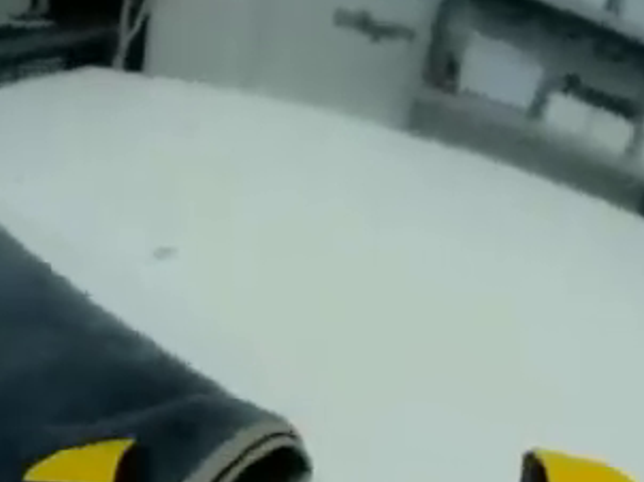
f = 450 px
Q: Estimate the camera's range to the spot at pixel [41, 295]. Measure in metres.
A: About 0.224 m.
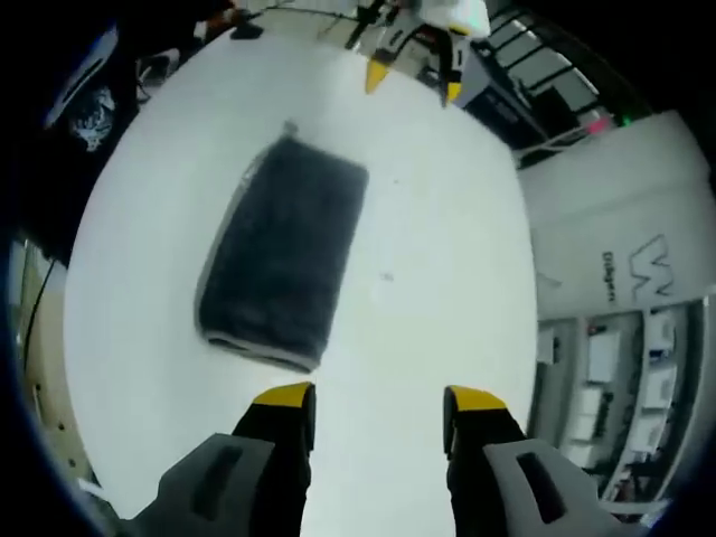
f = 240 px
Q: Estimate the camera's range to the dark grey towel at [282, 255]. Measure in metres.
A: About 0.306 m.
